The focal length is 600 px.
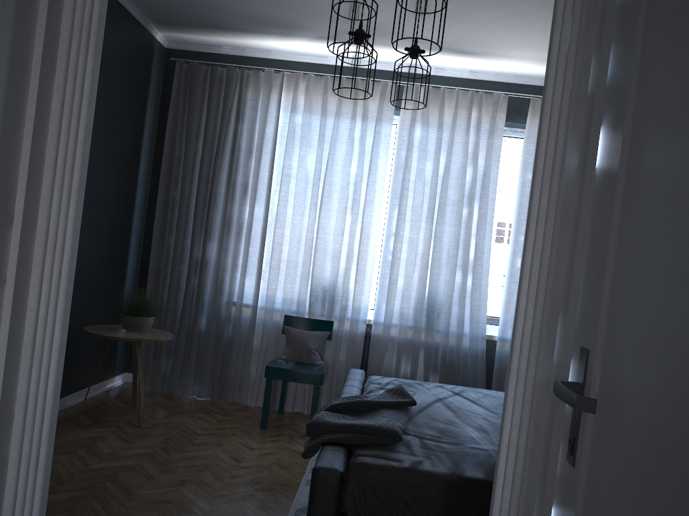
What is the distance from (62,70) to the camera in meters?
1.26

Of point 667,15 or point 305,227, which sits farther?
point 305,227

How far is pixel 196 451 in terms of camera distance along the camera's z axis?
3692 mm

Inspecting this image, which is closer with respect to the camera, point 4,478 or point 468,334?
point 4,478

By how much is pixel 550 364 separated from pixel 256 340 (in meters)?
3.94

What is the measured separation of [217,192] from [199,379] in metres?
1.57

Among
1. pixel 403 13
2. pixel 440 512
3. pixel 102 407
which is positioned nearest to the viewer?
pixel 440 512

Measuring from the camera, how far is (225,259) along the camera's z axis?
4.98 m

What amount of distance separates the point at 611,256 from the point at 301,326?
154 inches

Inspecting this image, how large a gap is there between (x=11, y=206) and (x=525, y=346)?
1078 mm

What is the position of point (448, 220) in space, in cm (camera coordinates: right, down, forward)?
(84, -38, 483)

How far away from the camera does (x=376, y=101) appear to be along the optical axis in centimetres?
487

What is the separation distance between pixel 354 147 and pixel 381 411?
2.78 meters

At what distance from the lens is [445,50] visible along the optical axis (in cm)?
460

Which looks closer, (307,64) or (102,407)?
(102,407)

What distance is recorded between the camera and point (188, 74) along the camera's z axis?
5017 mm

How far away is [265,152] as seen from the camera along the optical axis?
4967 mm

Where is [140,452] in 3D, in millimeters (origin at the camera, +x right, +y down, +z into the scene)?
(-1215, 1102, 3549)

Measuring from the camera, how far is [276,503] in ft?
10.1

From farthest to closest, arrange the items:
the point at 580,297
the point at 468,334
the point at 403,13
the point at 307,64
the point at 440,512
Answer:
the point at 307,64 → the point at 468,334 → the point at 403,13 → the point at 440,512 → the point at 580,297

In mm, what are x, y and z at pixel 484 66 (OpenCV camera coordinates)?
(1138, -1637, 4861)

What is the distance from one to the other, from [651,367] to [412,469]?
4.88 ft

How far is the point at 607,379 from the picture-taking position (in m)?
0.97
